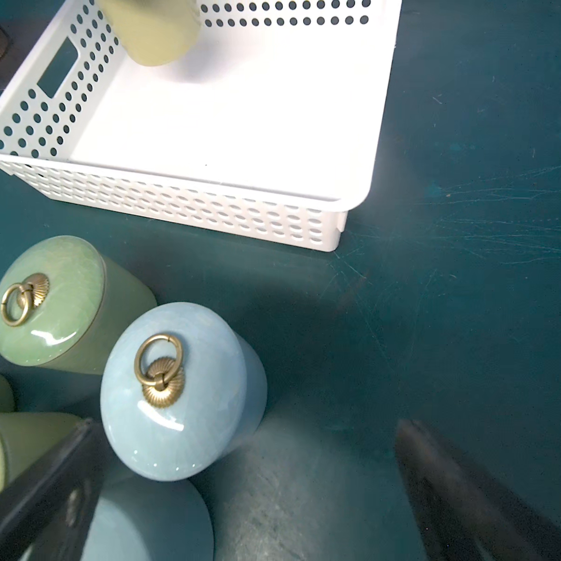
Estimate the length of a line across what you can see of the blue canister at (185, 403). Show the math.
Real span ≈ 8.3 cm
Edges: (131, 324), (222, 456)
Apparent span = √((222 - 131)² + (456 - 324)²) = 160 px
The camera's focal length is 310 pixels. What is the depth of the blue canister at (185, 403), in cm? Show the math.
Distance = focal length × real span / apparent span = 310 × 8.3 / 160 = 16.1 cm
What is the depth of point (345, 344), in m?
0.238
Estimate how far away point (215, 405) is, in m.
0.158
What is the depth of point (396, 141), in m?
0.293
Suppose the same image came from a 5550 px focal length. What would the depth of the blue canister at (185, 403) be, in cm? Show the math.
Distance = focal length × real span / apparent span = 5550 × 8.3 / 160 = 287.9 cm
